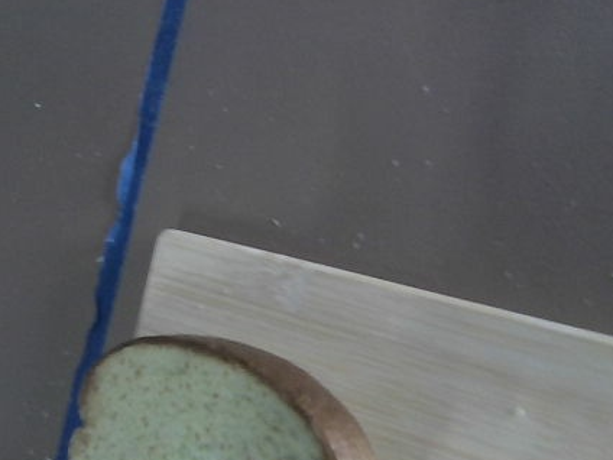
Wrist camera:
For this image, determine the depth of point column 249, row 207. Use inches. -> That's 9.6 in.
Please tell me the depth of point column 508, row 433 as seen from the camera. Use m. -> About 0.188 m from the camera.
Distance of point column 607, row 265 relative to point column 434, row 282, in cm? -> Straight line: 5.1 cm.
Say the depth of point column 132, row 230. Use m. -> Around 0.261 m.
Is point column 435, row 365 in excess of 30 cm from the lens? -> nope
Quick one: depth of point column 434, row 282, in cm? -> Depth: 21.6 cm.
